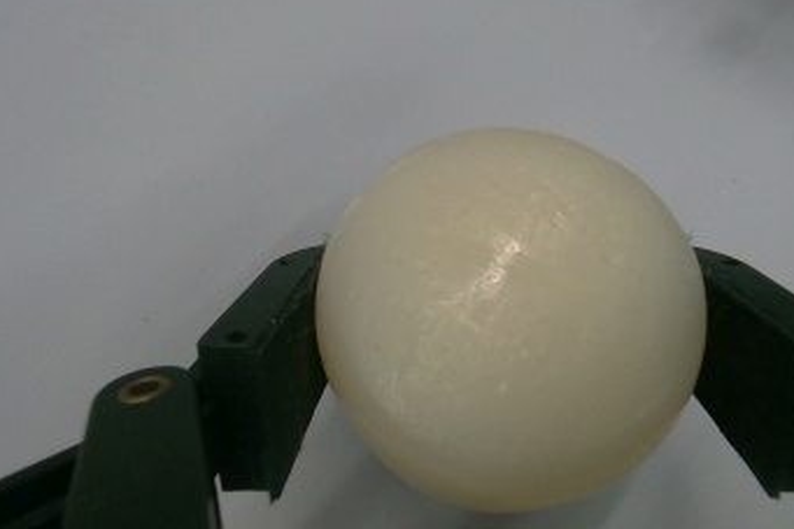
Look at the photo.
In the real world, how wide is the cream egg-shaped ball?
A) 59 mm
B) 12 mm
C) 20 mm
D) 35 mm
Answer: A) 59 mm
